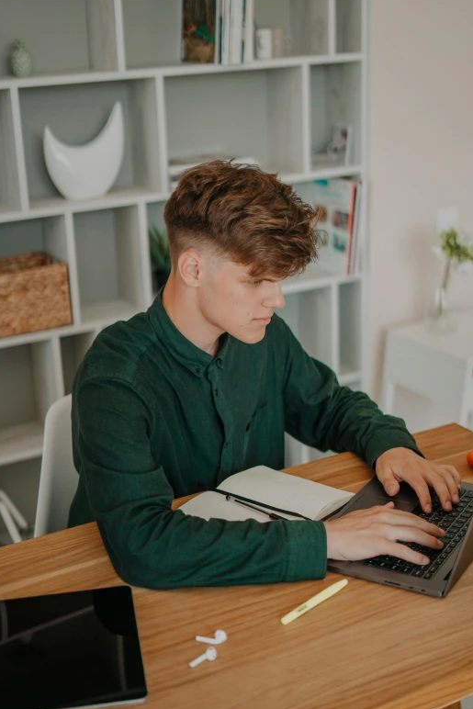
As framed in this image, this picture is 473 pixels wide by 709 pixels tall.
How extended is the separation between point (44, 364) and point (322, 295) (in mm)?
994

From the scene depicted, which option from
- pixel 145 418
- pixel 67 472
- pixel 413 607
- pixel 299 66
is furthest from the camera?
pixel 299 66

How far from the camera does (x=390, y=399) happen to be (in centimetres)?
319

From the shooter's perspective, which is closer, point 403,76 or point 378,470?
point 378,470

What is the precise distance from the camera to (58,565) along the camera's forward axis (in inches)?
53.7

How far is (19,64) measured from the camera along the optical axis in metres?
2.41

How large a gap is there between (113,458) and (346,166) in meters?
1.86

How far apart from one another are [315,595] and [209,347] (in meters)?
0.58

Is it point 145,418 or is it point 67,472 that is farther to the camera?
point 67,472

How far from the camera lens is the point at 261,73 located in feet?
9.72

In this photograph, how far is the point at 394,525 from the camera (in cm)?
134

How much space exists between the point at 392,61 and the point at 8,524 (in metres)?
1.94

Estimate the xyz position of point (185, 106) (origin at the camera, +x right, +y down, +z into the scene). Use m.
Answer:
(-0.16, -0.81, 2.87)

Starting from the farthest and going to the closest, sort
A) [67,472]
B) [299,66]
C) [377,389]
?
[377,389], [299,66], [67,472]

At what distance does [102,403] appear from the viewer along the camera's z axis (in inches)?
56.6

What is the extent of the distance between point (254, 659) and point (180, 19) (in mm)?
2169

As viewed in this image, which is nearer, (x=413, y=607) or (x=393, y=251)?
(x=413, y=607)

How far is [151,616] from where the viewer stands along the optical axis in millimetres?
1218

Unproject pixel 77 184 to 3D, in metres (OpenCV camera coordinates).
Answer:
(-0.46, -0.49, 2.54)

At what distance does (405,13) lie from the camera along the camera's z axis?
290 cm

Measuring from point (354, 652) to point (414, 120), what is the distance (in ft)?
7.55

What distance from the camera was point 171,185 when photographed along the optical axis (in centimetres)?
266

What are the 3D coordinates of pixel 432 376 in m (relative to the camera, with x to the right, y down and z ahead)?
(0.65, 0.07, 2.93)
